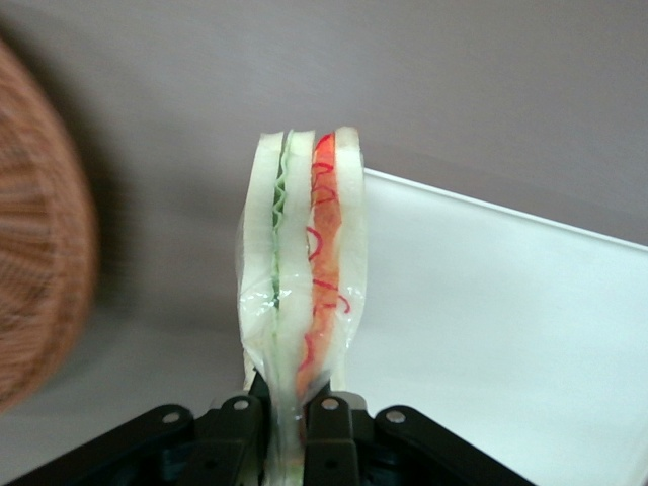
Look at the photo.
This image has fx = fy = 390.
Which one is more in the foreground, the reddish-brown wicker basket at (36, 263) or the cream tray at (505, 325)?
The reddish-brown wicker basket is the nearer one.
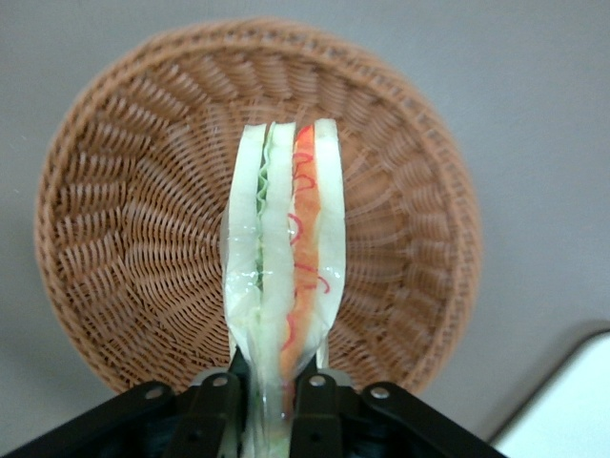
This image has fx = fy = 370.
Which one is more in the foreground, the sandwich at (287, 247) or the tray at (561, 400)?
The sandwich is the nearer one.
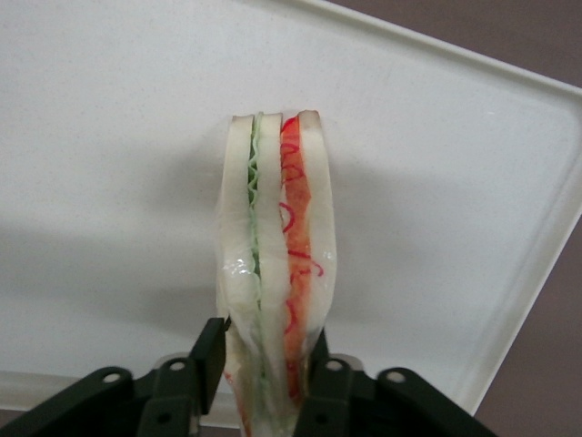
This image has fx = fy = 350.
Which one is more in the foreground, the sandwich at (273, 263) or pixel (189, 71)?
The sandwich at (273, 263) is the nearer one.
